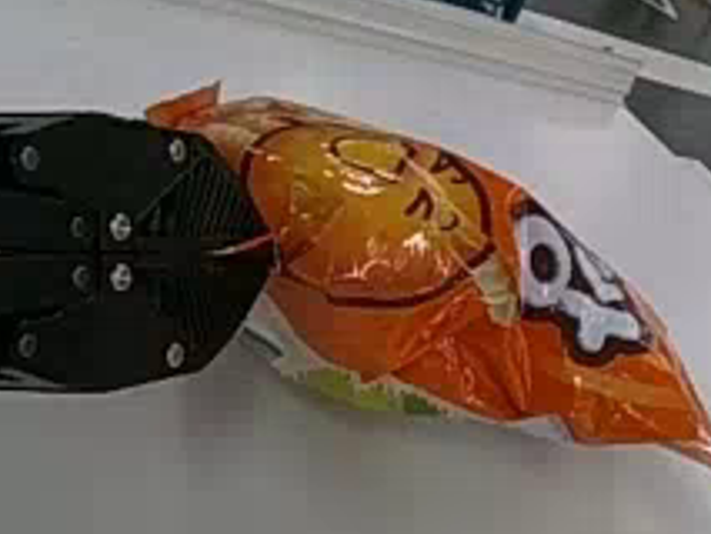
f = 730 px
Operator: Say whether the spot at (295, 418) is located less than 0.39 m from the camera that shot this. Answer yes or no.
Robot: Yes.
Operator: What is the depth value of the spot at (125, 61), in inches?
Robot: Approx. 15.9 in.
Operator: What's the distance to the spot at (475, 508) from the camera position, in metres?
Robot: Approx. 0.251 m.
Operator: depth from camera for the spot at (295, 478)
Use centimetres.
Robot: Approx. 24.1 cm.
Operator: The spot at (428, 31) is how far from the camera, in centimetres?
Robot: Approx. 55.3 cm.
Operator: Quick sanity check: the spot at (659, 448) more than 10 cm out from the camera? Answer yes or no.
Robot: Yes.
